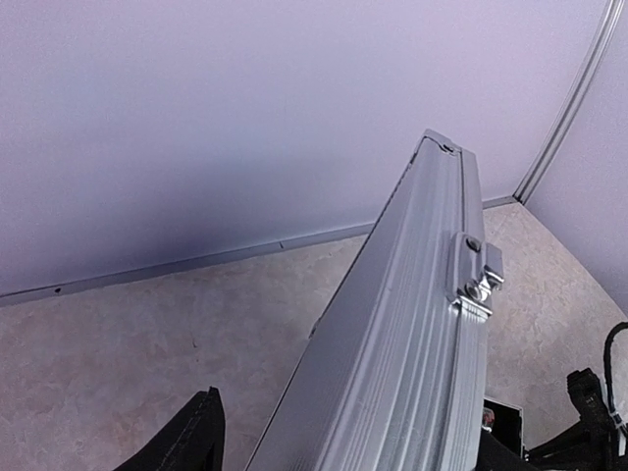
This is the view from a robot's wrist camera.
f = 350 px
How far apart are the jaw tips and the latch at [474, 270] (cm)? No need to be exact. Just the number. 6
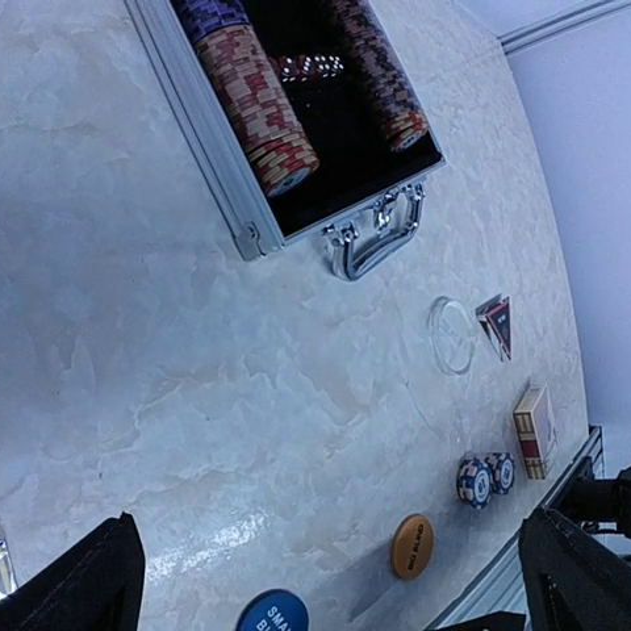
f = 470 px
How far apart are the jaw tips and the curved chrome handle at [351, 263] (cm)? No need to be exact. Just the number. 20
